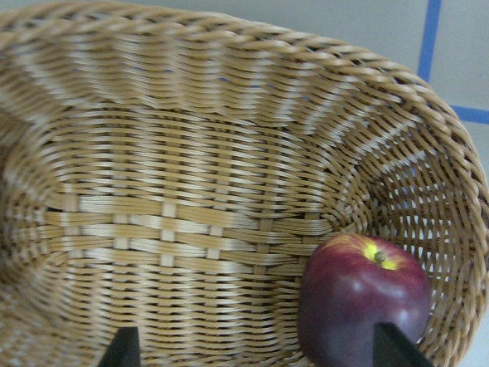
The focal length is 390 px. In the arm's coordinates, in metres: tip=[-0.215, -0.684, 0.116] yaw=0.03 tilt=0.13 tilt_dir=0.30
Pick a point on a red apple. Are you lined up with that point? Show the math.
Red apple: pixel (362, 281)
Going straight down, the gripper lands at: (223, 266)
Error right in the image ≈ 0.068 m
Error up in the image ≈ 0.005 m (measured parallel to the ground, though from here the point appears below the landing spot)
Image right, in the arm's axes = (cos(yaw), sin(yaw)) = (cos(0.03), sin(0.03)) = (1.000, 0.030)
Image up, in the arm's axes = (-sin(yaw), cos(yaw)) = (-0.030, 1.000)
Move = error right · image right + error up · image up = 0.068 · (1.000, 0.030) + 0.005 · (-0.030, 1.000) = (0.068, 0.007) m
Goal = tip + move = (-0.215, -0.684) + (0.068, 0.007) = (-0.147, -0.677) m
Distance to move = √(0.068² + 0.007²) = 0.068 m
Lined up (within 0.02 m)? 0.068 ≥ 0.02, so no
